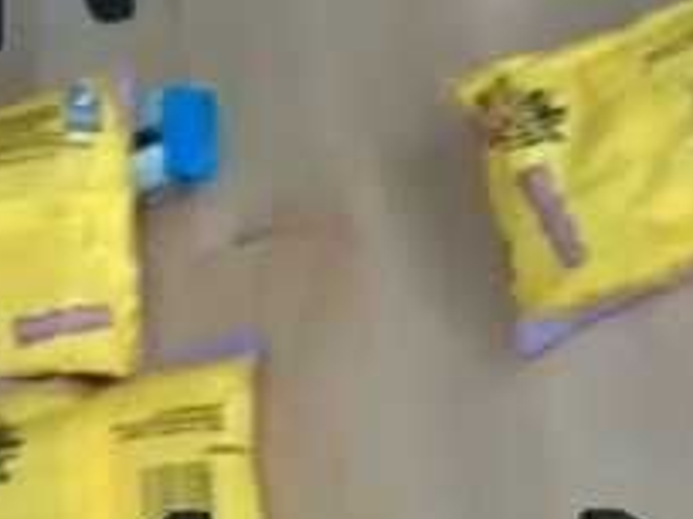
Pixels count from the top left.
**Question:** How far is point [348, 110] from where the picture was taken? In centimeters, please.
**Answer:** about 29.5 centimeters

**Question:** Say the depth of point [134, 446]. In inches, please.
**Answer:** about 9.6 inches

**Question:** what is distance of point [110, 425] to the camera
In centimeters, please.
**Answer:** about 24.7 centimeters

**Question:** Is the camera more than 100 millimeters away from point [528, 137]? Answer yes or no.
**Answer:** yes

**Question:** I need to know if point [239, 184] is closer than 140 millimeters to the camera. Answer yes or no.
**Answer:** no

